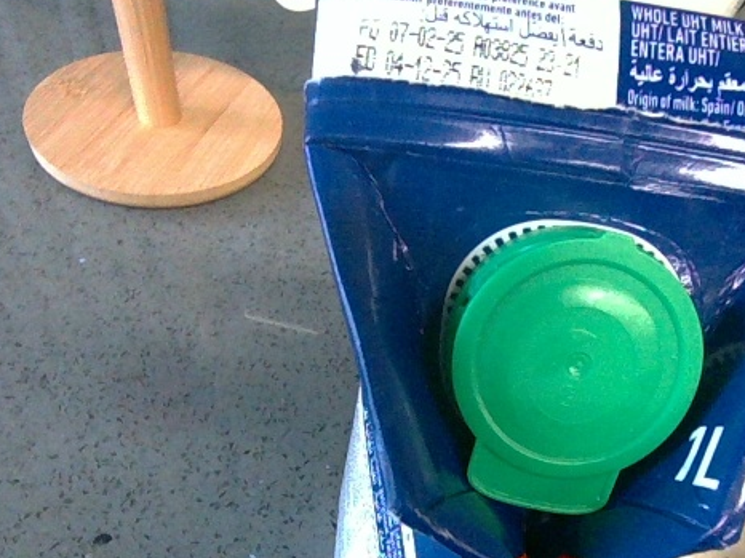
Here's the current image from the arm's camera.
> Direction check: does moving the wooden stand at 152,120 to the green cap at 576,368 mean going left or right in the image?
right
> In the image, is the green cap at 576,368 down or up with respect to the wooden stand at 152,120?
down
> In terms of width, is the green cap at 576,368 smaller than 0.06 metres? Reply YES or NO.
YES
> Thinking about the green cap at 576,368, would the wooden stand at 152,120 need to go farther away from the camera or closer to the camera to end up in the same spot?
closer
